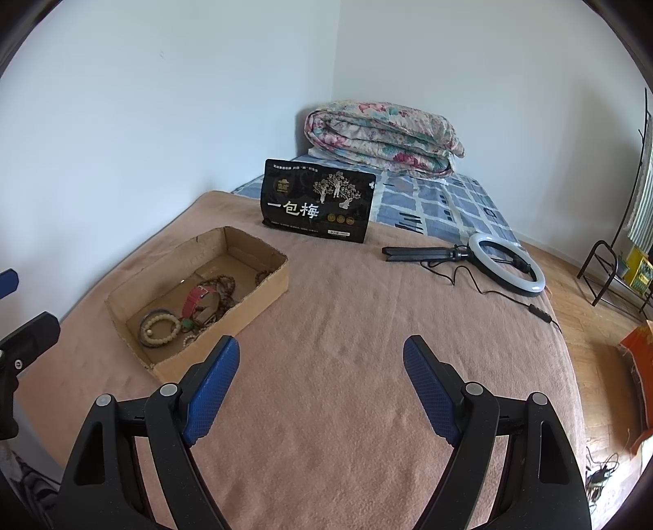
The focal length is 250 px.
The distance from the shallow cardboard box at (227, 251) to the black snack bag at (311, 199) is 0.200 m.
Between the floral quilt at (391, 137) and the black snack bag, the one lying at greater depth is the floral quilt.
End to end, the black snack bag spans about 0.232 m.
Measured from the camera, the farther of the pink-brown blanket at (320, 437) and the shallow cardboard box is the shallow cardboard box.
